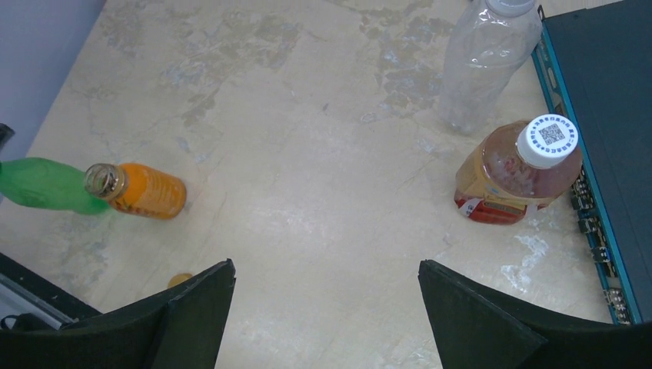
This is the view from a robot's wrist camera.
Tell me how much farther the gripper must advance to line up with the green bottle. I need it in mm. No need to be exact.
Approx. 199 mm.
What's the left-right separation from the fingertips to the green bottle, in mm? No need to be exact.
Left: 321 mm.
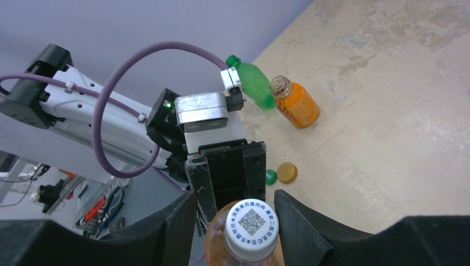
Tell me how much farther the gripper must advance to line up with the small orange bottle at x=296, y=105. I need it in mm. No need to be exact.
Approx. 279 mm.
What's the left-right separation from the fingertips to the green bottle at x=255, y=81, in mm? No need to be exact.
Right: 42 mm.
